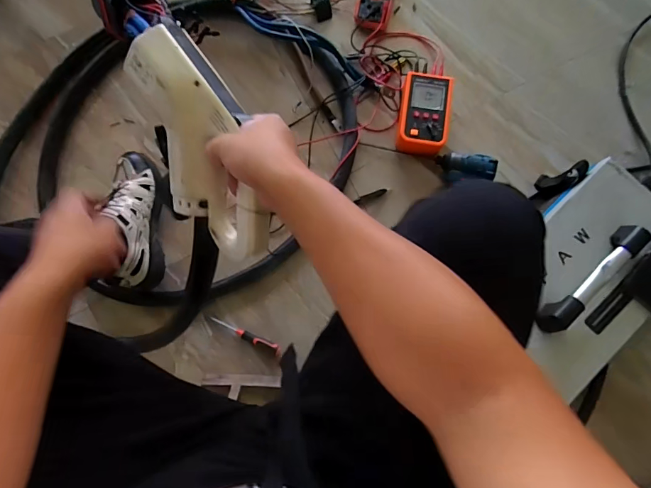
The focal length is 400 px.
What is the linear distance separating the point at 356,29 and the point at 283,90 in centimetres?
23.3

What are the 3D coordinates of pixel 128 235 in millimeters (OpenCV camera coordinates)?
(-363, -16, 753)

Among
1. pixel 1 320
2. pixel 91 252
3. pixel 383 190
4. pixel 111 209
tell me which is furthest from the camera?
pixel 383 190

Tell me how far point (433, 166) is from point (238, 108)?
0.566 metres

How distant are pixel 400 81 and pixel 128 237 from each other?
669 mm

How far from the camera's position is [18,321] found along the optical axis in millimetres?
314

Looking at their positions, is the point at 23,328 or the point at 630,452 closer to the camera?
the point at 23,328

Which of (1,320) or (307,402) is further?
(307,402)

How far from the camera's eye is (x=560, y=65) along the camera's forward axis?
3.095ft

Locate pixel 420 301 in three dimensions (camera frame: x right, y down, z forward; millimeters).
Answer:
(63, 38, 261)

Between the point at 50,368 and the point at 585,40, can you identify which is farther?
the point at 585,40

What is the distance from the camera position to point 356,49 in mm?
936

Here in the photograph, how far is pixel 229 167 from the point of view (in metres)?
0.365

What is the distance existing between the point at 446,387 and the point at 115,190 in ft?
2.524

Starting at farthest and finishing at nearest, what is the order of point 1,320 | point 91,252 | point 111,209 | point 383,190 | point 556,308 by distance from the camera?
1. point 383,190
2. point 111,209
3. point 556,308
4. point 91,252
5. point 1,320

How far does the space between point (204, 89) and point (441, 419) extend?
1.180 feet

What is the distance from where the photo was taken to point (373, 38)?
0.946 metres

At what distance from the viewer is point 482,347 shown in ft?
0.792

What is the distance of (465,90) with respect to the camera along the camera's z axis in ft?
3.133

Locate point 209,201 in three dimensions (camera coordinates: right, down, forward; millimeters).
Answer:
(-127, -46, 443)

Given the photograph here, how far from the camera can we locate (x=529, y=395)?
0.223m

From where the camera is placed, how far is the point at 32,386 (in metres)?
0.311

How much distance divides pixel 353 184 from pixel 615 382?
671mm
